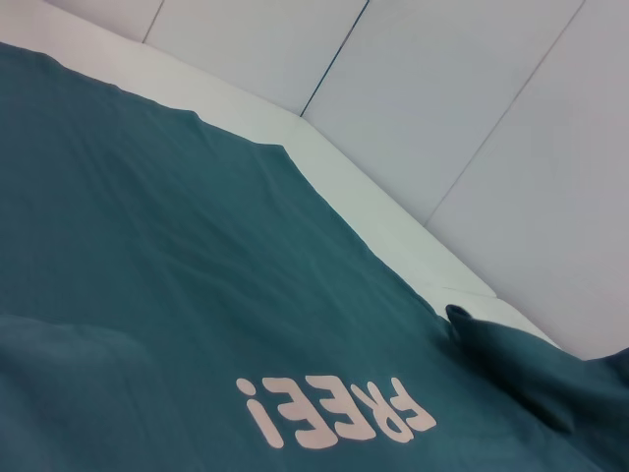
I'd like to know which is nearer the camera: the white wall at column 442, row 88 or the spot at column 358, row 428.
The spot at column 358, row 428.
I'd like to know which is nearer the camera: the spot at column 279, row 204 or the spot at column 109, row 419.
The spot at column 109, row 419.
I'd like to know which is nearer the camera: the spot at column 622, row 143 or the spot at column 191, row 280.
The spot at column 191, row 280.
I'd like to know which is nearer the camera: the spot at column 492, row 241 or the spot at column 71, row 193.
The spot at column 71, row 193.
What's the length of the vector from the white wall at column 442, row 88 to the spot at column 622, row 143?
30.0 cm.
